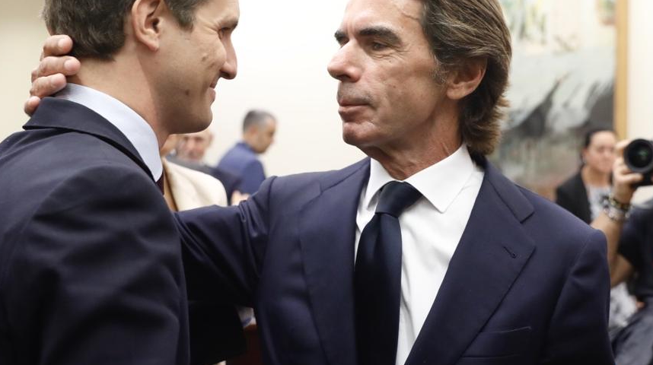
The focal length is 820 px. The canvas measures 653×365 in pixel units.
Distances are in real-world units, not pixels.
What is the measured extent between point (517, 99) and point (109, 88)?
15.0 ft

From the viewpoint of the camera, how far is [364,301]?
1.46 m

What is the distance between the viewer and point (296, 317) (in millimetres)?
1476

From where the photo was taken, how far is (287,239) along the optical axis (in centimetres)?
156

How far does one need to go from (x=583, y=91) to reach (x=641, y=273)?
8.24 feet

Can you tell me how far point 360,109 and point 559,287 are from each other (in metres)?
0.49

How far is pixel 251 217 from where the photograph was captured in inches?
63.5

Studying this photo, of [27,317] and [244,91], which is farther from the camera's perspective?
[244,91]

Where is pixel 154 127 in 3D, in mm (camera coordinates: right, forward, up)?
(-240, 1134, 77)

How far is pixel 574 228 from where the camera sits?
1.48 m

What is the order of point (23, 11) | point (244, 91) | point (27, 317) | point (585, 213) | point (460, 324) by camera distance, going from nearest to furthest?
point (27, 317), point (460, 324), point (585, 213), point (244, 91), point (23, 11)

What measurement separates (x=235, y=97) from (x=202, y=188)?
19.6 ft

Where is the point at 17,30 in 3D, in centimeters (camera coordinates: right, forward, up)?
(-394, 1035, 195)

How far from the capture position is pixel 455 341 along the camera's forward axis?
1.38 m

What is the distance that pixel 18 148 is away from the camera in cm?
102

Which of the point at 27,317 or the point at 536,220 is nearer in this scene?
the point at 27,317

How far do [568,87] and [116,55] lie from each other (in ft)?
14.3

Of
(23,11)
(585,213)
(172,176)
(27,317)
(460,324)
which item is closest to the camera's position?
(27,317)

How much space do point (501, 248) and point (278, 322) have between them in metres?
0.42

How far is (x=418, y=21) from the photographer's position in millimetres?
1590

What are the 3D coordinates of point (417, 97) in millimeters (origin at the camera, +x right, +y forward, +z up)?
(177, 1589, 165)

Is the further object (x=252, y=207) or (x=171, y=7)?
(x=252, y=207)

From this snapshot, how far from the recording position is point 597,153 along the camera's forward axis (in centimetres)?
469
